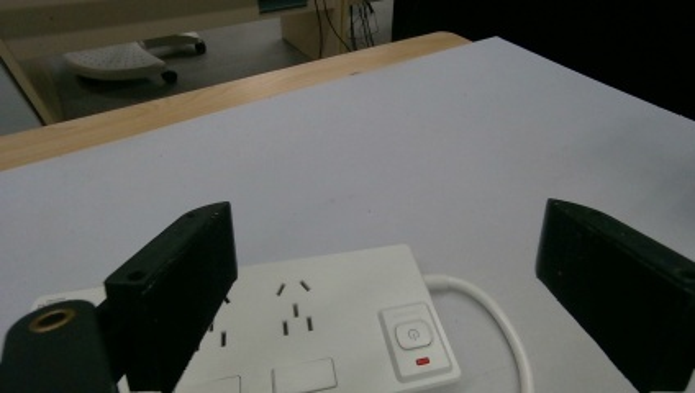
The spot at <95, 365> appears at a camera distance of 4.9cm.
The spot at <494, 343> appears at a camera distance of 21.0cm.
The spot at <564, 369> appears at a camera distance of 20.1cm.
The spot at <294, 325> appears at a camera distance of 18.7cm.
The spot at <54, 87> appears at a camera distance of 141.2cm.
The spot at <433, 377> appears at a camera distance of 17.1cm.
